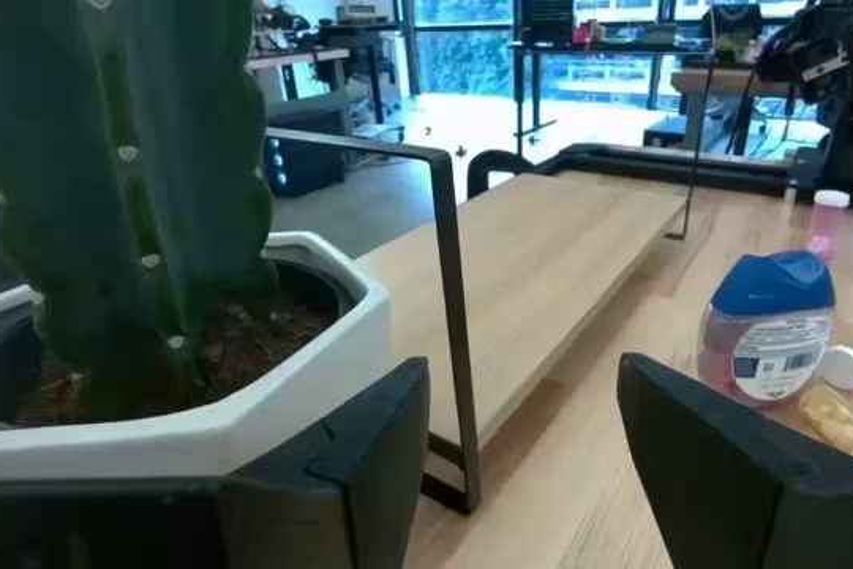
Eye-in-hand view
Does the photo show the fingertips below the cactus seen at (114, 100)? Yes.
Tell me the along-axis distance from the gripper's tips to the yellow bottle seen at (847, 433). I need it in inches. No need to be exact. Around 6 in to go.
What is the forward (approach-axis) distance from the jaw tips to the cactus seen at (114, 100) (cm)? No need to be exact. Still 2 cm.
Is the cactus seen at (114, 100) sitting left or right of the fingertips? Left for the cactus seen at (114, 100).
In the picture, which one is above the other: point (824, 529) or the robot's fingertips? The robot's fingertips appear above point (824, 529) in the picture.
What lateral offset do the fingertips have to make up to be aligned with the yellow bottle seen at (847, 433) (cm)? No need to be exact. 20 cm to the right.
